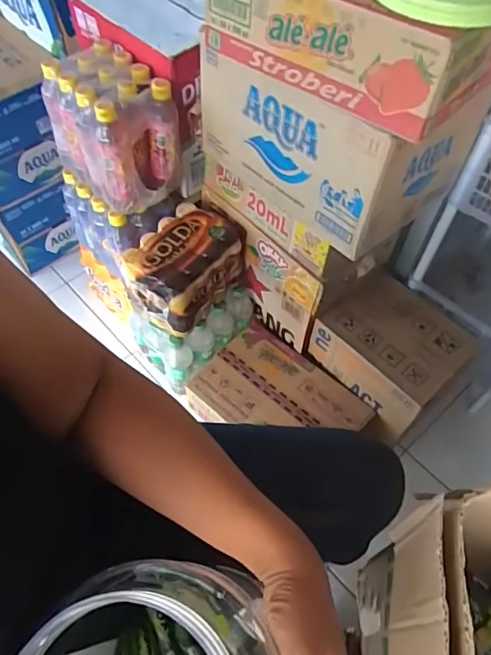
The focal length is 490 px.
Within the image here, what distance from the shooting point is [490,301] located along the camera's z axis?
1272 millimetres

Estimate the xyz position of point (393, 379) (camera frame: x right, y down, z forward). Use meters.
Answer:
(0.274, 0.098, 0.916)

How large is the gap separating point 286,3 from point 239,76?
149 mm

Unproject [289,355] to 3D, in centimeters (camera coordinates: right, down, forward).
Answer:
(9.5, 6.2, 107.3)

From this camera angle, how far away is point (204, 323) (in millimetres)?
985

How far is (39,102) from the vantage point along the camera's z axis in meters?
0.966

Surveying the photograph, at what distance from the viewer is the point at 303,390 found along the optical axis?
1018mm

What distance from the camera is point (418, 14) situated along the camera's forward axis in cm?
49.3

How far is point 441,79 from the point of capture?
0.500 m

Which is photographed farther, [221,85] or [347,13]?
[221,85]

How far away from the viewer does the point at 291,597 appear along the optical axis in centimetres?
30.5

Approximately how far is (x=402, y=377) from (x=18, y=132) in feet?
2.966

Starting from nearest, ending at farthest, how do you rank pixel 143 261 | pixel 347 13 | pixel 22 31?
pixel 347 13
pixel 143 261
pixel 22 31

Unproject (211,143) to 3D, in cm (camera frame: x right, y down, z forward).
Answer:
(-5.8, -31.3, 84.7)

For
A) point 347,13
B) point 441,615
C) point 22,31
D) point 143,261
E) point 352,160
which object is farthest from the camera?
point 22,31

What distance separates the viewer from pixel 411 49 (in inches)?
19.89

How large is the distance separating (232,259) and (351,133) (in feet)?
1.320

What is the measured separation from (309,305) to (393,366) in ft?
0.650

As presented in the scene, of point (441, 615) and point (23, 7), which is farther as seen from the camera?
point (23, 7)

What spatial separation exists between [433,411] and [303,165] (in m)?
0.685

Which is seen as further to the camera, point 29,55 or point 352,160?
point 29,55

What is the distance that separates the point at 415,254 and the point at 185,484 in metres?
0.774

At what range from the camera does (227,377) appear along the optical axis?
1030 mm
